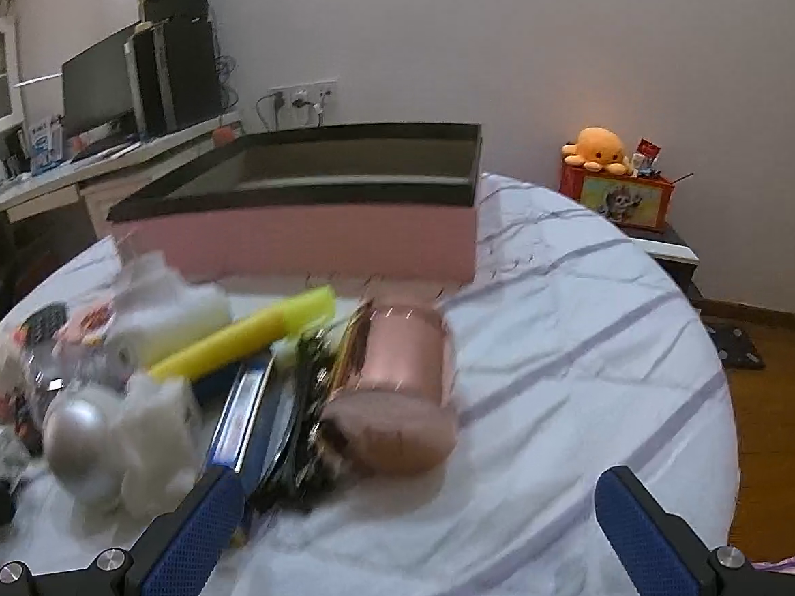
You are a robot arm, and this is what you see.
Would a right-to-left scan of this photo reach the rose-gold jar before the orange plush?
no

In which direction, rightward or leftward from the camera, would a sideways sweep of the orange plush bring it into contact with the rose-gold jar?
leftward

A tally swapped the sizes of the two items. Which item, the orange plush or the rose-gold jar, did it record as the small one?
the orange plush

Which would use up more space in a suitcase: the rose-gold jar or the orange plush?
the orange plush

